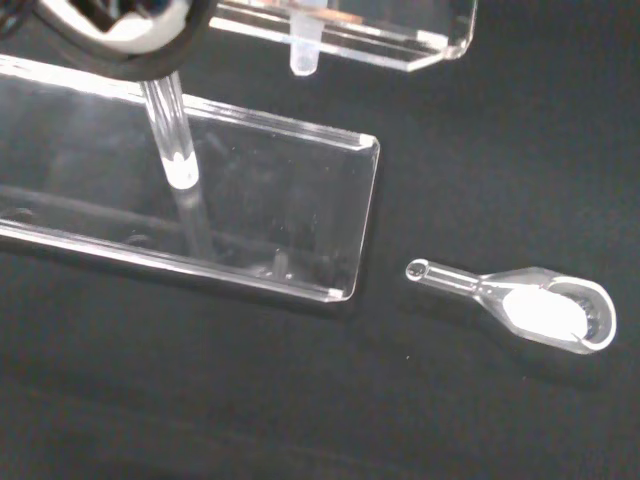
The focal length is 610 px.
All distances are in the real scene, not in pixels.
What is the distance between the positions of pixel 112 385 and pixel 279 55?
0.206 m

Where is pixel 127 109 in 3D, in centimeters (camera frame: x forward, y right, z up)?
(33.8, -10.7, 7.3)

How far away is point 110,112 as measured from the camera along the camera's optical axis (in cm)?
33.6

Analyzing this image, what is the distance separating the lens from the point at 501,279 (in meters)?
0.316

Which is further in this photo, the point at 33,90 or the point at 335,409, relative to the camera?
the point at 33,90

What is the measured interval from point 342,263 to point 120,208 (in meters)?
0.118

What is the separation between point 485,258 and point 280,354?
0.398ft

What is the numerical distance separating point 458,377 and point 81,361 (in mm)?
182

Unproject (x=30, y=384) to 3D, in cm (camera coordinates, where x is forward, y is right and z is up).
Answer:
(28.4, -13.5, -6.6)

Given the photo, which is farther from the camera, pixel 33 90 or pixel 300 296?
pixel 33 90

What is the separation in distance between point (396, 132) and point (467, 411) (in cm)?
15.7

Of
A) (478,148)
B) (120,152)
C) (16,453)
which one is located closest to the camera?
(16,453)

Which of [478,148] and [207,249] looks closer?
[207,249]

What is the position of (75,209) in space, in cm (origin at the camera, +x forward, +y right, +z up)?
(31.5, -12.6, 1.6)

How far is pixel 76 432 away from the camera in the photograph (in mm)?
279

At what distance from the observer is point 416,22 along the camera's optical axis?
146 millimetres

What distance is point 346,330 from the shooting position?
1.010 ft

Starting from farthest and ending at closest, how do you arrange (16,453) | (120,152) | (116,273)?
(120,152) > (116,273) > (16,453)

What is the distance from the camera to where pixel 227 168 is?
331 millimetres

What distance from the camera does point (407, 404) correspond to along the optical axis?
29.8 centimetres

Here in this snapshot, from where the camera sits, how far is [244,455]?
0.927 ft

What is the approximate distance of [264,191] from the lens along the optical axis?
0.329 meters

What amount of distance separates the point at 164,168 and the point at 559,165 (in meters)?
0.222
